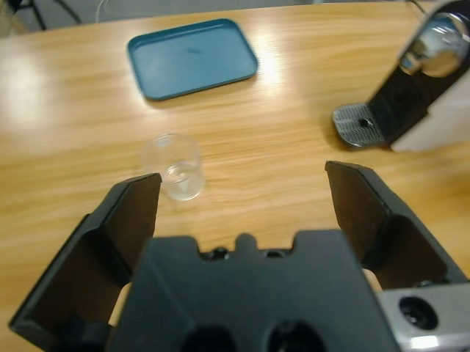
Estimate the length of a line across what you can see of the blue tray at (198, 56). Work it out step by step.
Physical size ≈ 23.8 cm
Opposite edges: (134, 71), (248, 43)
Size in pixels = √((248 - 134)² + (71 - 43)²) = 117 px
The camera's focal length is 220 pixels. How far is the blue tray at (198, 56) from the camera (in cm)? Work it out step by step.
Distance = focal length × physical size / size in pixels = 220 × 23.8 / 117 = 44.8 cm
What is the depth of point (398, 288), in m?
0.074
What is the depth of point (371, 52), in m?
0.477
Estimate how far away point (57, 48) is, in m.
0.438
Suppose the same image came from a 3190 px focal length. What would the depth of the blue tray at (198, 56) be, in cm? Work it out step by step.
Distance = focal length × physical size / size in pixels = 3190 × 23.8 / 117 = 648.9 cm
